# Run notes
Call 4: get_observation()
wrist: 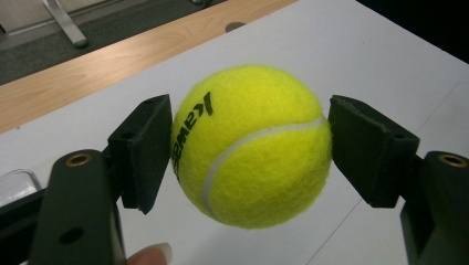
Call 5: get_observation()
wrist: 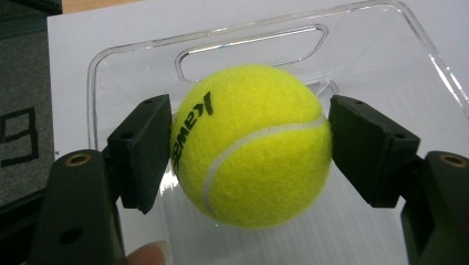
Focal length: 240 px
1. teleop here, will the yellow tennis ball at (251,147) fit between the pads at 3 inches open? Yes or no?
yes
